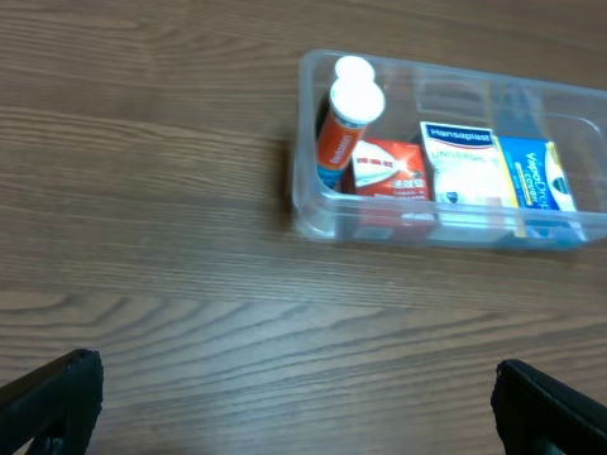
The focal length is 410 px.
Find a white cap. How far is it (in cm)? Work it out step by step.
Position in the image: (349, 65)
Endpoints: (336, 66), (373, 69)
Size in the image = sqrt((373 - 336)^2 + (69 - 66)^2) = 37 px
Real size: about 2.8 cm
Depth = focal length * real size / size in the image = 410 * 2.8 / 37 = 31.0 cm
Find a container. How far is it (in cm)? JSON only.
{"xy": [582, 118], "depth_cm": 39.5}
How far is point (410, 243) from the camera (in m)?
0.377
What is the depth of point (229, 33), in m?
0.434
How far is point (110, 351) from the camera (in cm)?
29.5
